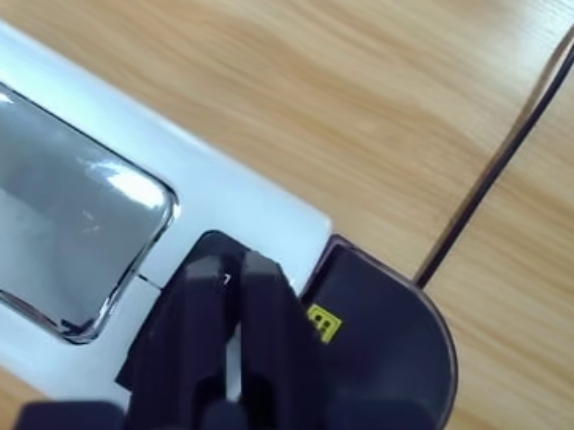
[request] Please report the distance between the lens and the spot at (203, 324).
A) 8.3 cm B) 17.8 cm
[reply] A
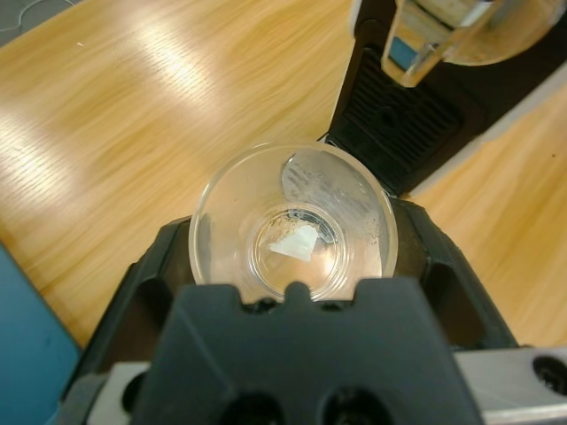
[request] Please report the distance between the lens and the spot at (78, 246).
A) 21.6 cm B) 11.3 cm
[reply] A
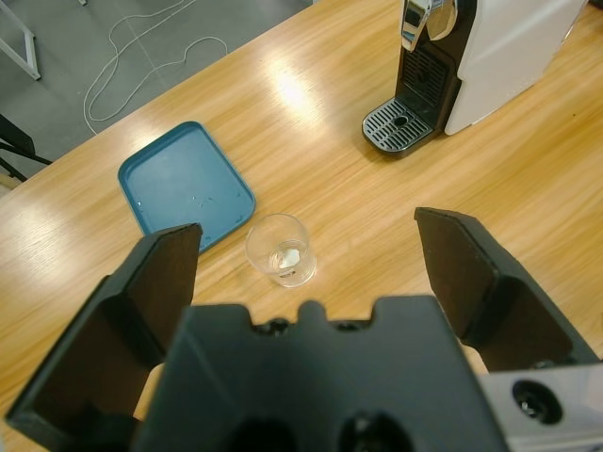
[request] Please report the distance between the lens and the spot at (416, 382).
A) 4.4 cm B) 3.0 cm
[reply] A
